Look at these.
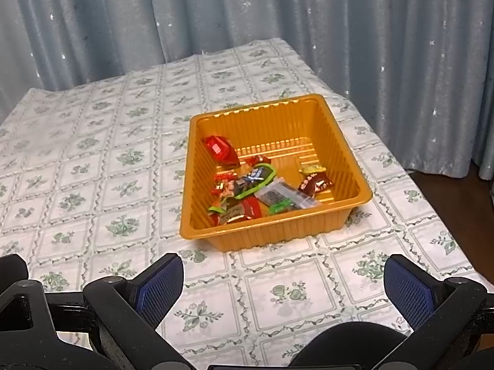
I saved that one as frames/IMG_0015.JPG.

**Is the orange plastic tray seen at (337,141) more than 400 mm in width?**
no

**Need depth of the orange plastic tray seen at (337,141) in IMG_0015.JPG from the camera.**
roughly 506 mm

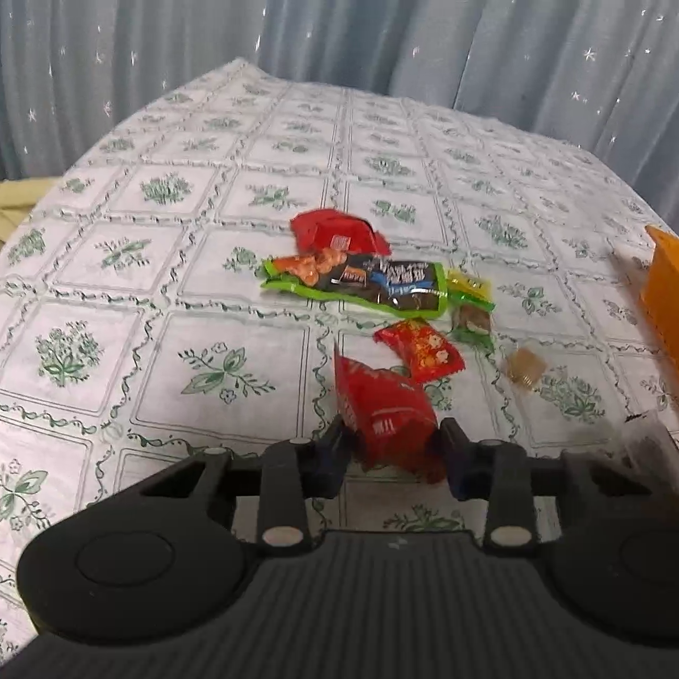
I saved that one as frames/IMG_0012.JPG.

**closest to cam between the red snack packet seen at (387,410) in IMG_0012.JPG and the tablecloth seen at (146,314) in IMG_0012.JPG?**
the red snack packet

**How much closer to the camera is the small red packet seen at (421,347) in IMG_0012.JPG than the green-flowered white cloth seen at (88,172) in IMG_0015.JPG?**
426 mm

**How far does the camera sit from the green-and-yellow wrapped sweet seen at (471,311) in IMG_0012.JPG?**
roughly 237 mm

